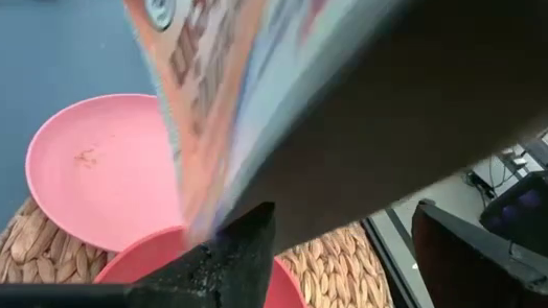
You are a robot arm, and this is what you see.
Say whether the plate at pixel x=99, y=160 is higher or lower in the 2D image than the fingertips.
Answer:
higher
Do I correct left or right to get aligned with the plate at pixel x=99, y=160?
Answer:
left
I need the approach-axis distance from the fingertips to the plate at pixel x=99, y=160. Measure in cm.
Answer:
20.6 cm
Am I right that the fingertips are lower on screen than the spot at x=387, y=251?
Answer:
no
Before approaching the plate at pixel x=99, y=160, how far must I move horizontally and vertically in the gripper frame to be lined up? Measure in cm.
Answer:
left by 21.3 cm / down by 6.1 cm
